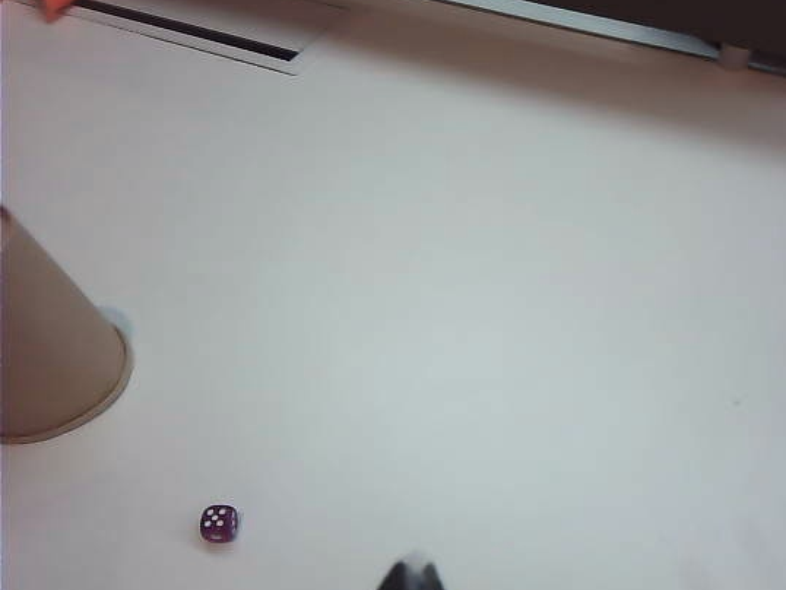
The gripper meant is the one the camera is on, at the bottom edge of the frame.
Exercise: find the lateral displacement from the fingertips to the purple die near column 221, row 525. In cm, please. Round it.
Left by 10 cm.
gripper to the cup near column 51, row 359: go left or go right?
Left.
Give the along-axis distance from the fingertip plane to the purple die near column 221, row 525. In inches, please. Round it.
Approximately 5 in.
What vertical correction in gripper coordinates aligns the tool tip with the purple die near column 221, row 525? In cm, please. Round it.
Down by 14 cm.
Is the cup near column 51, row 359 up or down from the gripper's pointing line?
Down.
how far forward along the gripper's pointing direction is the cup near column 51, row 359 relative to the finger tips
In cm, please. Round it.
Approximately 17 cm.
